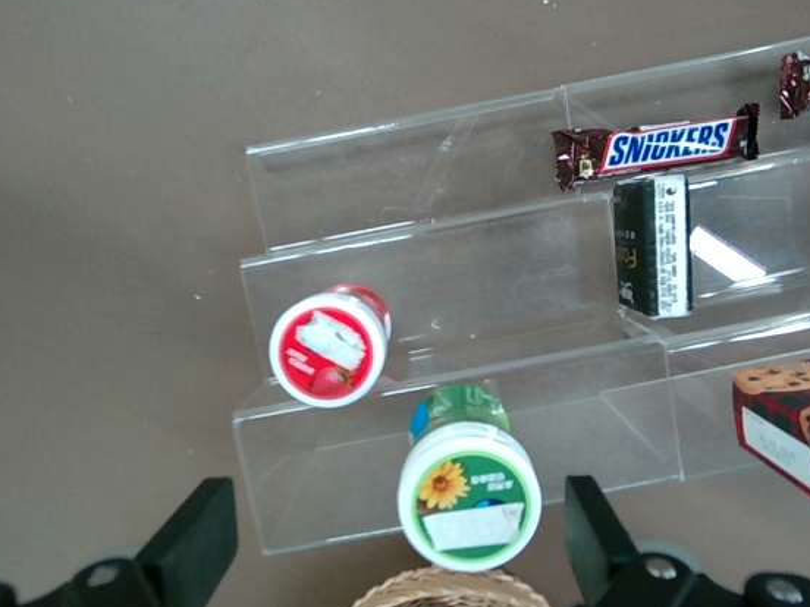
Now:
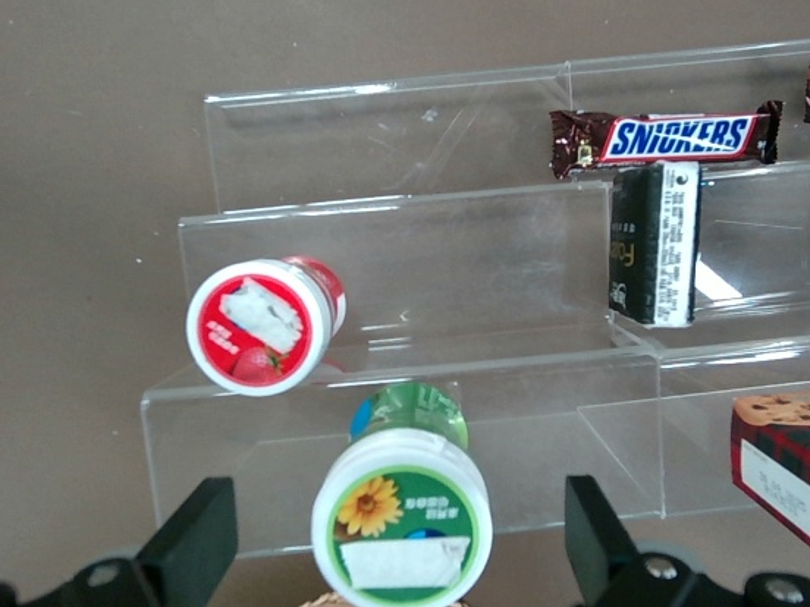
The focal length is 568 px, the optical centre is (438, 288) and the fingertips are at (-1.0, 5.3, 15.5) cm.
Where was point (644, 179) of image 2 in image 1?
[639, 193]
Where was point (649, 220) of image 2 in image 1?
[646, 228]
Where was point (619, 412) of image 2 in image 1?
[636, 393]
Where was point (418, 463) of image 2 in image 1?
[478, 447]
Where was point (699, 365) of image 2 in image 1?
[701, 347]
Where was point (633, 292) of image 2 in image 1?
[638, 290]
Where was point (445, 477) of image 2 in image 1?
[500, 457]
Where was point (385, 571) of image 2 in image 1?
[459, 534]
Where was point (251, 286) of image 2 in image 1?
[320, 317]
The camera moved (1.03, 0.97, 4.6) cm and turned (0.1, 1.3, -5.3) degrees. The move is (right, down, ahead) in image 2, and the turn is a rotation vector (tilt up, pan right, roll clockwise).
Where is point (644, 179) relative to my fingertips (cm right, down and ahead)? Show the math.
In image 1: (639, 193)
Lens distortion: small
Corrected for the turn = (639, 193) rotated by (-0.1, -1.3, 5.3) degrees = (632, 213)
Parallax in y = 213 − 179 = 34 px
Pixels from centre = 213 − 288 = -75 px
Depth = (focal length × move down − pixels from centre × move ahead) / parallax = (568 × 0.97 − (-75) × 4.6) / 34 = (550.96 − (-345)) / 34 = 895.96 / 34 = 26.4 cm
Right of the camera = (x − centre x) × depth / focal length = (644 − 438) × 26.4 / 568 = 9.6 cm
Down from the camera = (y − centre y) × depth / focal length = (179 − 288) × 26.4 / 568 = -5.1 cm
From the fingertips = (right, down, depth) − fingertips = (9.6, -5.1, 26.4) − (-1.0, 5.3, 15.5) = (10.6, -10.4, 10.9) cm
Between the fingers? no
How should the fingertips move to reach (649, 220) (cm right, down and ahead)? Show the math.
In image 1: (646, 228)
Lens distortion: small
Corrected for the turn = (646, 228) rotated by (-0.1, -1.3, 5.3) degrees = (636, 248)
Parallax in y = 248 − 220 = 28 px
Pixels from centre = 248 − 288 = -40 px
Depth = (focal length × move down − pixels from centre × move ahead) / parallax = (568 × 0.97 − (-40) × 4.6) / 28 = (550.96 − (-184)) / 28 = 734.96 / 28 = 26.2 cm
Right of the camera = (x − centre x) × depth / focal length = (649 − 438) × 26.2 / 568 = 9.7 cm
Down from the camera = (y − centre y) × depth / focal length = (220 − 288) × 26.2 / 568 = -3.1 cm
From the fingertips = (right, down, depth) − fingertips = (9.7, -3.1, 26.2) − (-1.0, 5.3, 15.5) = (10.7, -8.4, 10.7) cm
Between the fingers? no
